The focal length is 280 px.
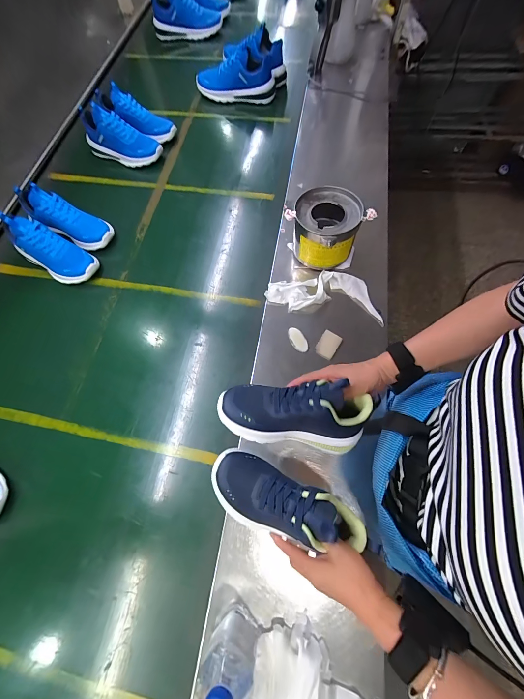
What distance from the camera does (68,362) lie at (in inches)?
24.22

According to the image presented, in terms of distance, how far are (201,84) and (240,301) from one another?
82.4cm

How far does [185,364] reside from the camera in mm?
615

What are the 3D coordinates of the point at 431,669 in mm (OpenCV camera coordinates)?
(154, 290, 256)

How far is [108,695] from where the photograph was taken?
1.370ft

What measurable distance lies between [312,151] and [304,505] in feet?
4.379

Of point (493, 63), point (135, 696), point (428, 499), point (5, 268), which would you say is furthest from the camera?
point (493, 63)

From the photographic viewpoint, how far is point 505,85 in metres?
1.208

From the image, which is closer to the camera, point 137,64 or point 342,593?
point 342,593

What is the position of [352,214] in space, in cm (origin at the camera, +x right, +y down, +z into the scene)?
(18.8, -28.2, 58.9)

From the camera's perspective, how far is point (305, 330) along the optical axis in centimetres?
60.2

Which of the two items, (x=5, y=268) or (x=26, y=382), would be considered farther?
(x=5, y=268)

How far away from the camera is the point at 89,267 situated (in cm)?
67.8

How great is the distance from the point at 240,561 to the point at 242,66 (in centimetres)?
130.2

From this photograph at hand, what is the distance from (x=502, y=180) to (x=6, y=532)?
7.680 ft

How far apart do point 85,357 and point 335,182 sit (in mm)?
1362

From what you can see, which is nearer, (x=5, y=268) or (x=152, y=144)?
(x=5, y=268)

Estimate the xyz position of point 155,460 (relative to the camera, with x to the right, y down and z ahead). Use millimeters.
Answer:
(-205, 213, 544)

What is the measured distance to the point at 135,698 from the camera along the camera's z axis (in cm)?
41.7

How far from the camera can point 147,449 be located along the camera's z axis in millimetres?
552

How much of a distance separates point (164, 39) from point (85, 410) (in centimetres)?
147.6

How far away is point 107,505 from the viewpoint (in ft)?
1.697

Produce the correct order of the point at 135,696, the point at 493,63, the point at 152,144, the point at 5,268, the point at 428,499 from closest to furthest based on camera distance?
the point at 428,499
the point at 135,696
the point at 5,268
the point at 152,144
the point at 493,63
